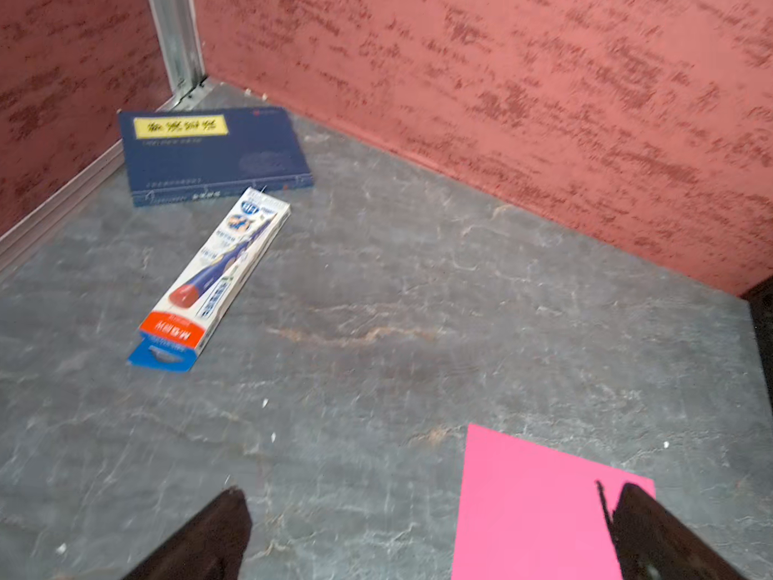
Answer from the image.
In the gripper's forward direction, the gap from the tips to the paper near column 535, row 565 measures 5 in.
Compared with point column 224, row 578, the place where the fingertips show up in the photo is higher.
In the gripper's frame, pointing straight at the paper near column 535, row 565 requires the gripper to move down.
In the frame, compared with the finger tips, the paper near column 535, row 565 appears lower.
